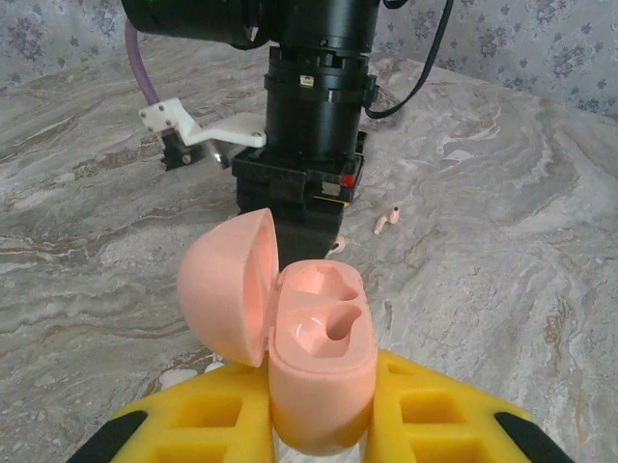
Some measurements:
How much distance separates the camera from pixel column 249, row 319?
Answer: 6.9 centimetres
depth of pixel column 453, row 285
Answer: 29.8 centimetres
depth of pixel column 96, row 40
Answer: 54.2 centimetres
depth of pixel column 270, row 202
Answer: 22.2 centimetres
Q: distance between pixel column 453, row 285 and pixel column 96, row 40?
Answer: 58.6 centimetres
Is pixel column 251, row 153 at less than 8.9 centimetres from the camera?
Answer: no
